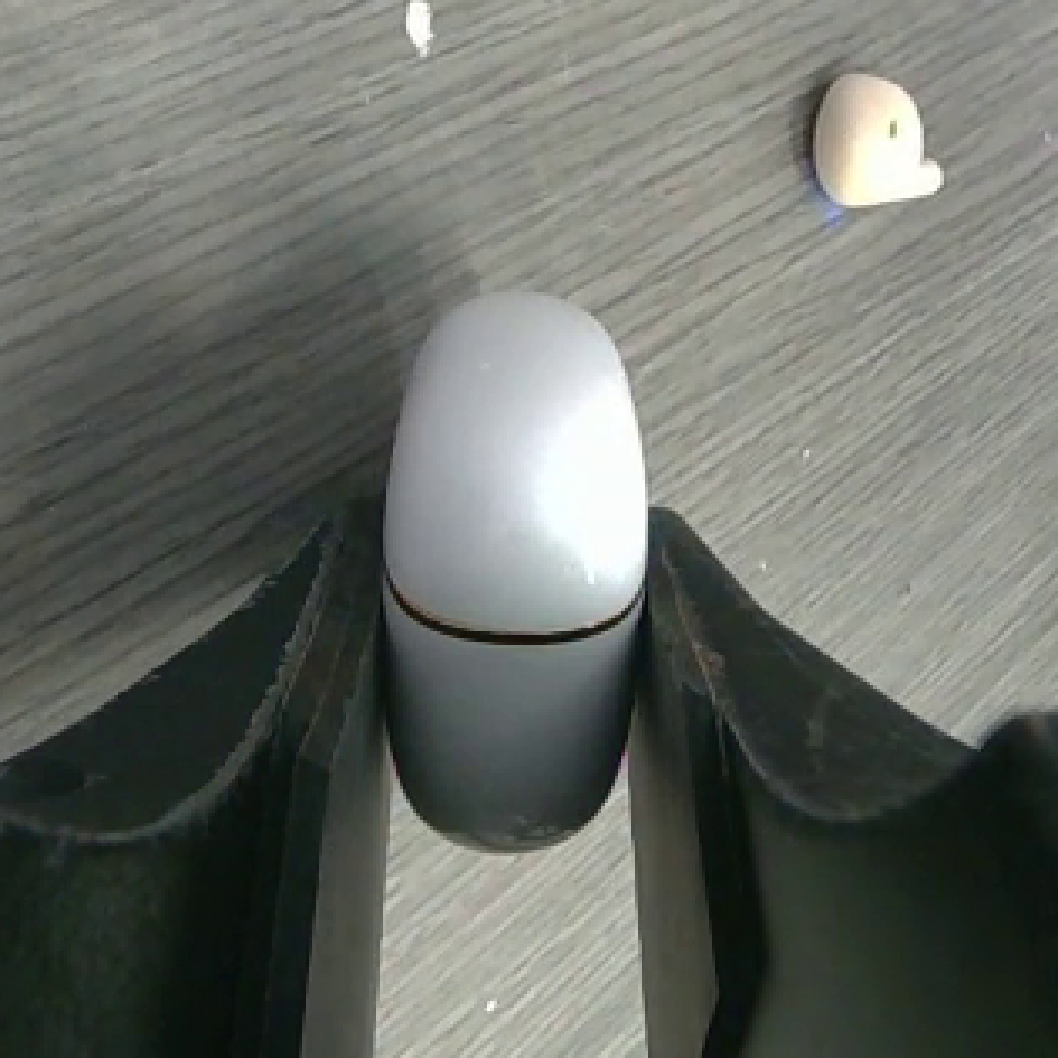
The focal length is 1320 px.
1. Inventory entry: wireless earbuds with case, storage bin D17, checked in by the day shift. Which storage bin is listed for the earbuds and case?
Bin D17
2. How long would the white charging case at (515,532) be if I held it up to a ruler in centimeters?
The length of the white charging case at (515,532) is about 5.1 centimeters.
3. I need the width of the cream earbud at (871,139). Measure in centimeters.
Width-wise, the cream earbud at (871,139) comes in at 1.6 centimeters.
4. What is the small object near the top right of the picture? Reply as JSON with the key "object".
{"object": "earbud"}
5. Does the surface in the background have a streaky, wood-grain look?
Yes, the surface has a streaky, wood-grain look.
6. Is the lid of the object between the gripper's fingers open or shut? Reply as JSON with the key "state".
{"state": "shut"}
